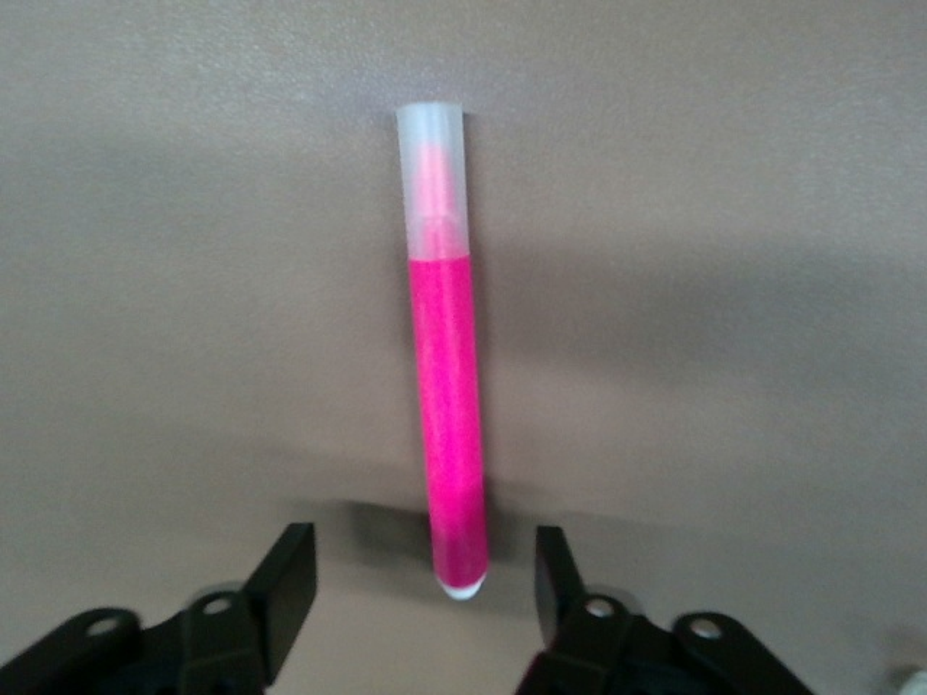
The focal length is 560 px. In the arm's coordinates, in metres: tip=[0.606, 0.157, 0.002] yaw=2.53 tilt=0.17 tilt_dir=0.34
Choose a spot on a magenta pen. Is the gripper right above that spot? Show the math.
Magenta pen: pixel (429, 126)
Spot straight below the gripper: (430, 551)
Error right in the picture ≈ 0.004 m
Error up in the picture ≈ 0.116 m
Picture right, in the arm's axes = (cos(yaw), sin(yaw)) = (cos(2.53), sin(2.53)) = (-0.819, 0.574)
Picture up, in the arm's axes = (-sin(yaw), cos(yaw)) = (-0.574, -0.819)
Move = error right × picture right + error up × picture up = 0.004 × (-0.819, 0.574) + 0.116 × (-0.574, -0.819) = (-0.070, -0.093) m
Goal = tip + move = (0.606, 0.157) + (-0.070, -0.093) = (0.536, 0.064) m
Length of the move = √((-0.070)² + (-0.093)²) = 0.116 m
Lined up (within 0.02 m)? 0.116 ≥ 0.02, so no
